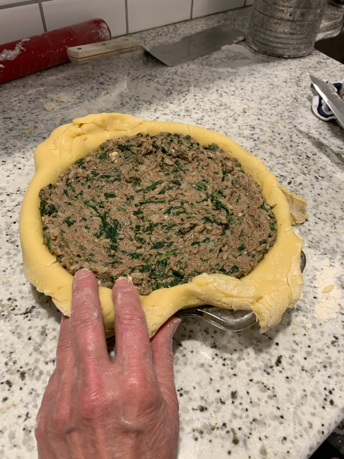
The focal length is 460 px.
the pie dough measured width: 10.4 inches.
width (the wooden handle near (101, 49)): 0.9 inches.
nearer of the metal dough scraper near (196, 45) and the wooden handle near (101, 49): The wooden handle.
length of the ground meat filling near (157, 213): 9.0 inches.
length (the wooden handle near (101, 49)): 4.1 inches.
